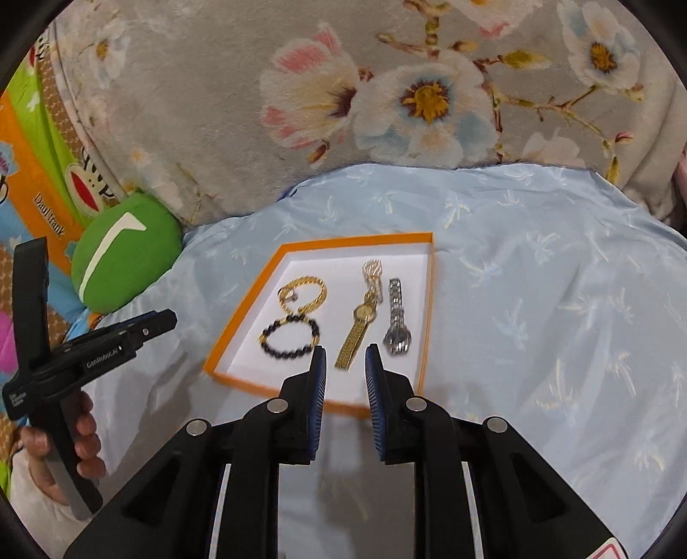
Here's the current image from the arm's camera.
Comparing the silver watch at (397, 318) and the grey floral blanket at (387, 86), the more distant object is the grey floral blanket.
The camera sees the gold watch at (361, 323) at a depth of 262 millimetres.
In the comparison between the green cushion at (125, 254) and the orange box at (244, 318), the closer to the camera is the orange box.
